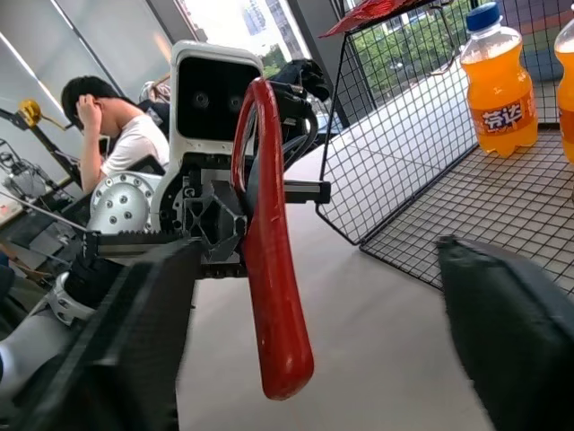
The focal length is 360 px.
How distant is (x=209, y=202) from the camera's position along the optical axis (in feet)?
0.496

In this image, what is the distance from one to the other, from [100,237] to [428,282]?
25.8 centimetres

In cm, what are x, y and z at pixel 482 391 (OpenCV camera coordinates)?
(4.3, 3.9, 7.7)

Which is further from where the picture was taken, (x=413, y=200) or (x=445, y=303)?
(x=413, y=200)

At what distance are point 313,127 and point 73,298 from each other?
0.227 m

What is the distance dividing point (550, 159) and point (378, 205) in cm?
17.6

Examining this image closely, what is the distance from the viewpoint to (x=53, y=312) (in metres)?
0.284

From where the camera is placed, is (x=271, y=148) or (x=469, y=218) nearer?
(x=271, y=148)

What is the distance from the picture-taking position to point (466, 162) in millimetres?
412

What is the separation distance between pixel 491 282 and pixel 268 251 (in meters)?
0.050

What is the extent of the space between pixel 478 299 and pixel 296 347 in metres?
0.041

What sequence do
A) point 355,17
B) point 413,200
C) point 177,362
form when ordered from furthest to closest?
point 413,200
point 355,17
point 177,362

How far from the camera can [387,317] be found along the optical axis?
0.302 m

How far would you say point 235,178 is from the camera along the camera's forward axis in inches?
5.40

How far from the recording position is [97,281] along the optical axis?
276 millimetres

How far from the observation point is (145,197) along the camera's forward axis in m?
0.271

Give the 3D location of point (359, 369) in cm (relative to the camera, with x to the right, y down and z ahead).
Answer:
(5.8, 12.0, 27.5)

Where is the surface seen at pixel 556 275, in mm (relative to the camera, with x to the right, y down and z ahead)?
(195, 44, 254)

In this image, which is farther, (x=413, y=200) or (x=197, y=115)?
(x=413, y=200)

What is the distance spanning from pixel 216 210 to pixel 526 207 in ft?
0.977

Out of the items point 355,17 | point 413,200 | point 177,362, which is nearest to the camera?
point 177,362

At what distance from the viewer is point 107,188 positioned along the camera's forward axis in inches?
10.72

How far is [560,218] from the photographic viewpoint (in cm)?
29.0
